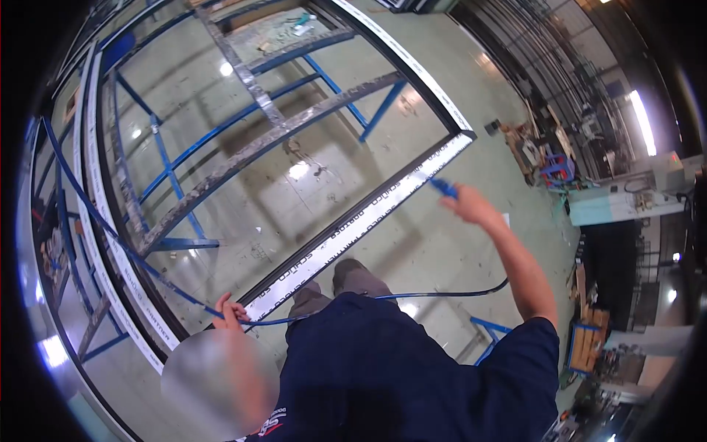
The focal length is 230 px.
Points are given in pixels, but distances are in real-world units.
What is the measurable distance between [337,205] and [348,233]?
2.949 ft

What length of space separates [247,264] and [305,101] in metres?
1.262

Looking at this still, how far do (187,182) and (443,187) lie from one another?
150.0 cm

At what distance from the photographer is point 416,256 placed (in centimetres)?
160.6

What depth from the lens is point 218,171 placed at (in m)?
0.573

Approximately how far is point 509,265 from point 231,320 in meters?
0.582

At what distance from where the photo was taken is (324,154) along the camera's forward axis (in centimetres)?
150.0

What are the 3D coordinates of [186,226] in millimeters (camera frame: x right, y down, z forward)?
(-1081, 35, 1061)

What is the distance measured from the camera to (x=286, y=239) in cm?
137.2

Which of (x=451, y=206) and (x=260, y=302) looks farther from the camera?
(x=260, y=302)

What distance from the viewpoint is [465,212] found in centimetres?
43.0

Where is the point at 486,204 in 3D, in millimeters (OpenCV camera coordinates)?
(247, -34, 412)

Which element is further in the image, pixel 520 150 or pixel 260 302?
pixel 520 150

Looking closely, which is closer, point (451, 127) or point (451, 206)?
point (451, 206)

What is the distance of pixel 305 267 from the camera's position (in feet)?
1.914

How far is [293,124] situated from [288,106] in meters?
1.060

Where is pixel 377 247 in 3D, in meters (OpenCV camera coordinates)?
(0.086, 0.173, 1.498)

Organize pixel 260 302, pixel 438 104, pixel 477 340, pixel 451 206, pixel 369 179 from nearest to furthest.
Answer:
pixel 451 206 < pixel 260 302 < pixel 438 104 < pixel 369 179 < pixel 477 340

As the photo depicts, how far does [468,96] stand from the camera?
1.837 metres

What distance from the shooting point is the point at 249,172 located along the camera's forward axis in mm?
1321

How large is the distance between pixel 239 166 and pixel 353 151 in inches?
40.94

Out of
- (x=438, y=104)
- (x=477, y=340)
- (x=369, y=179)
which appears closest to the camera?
(x=438, y=104)

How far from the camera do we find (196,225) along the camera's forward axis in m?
1.049
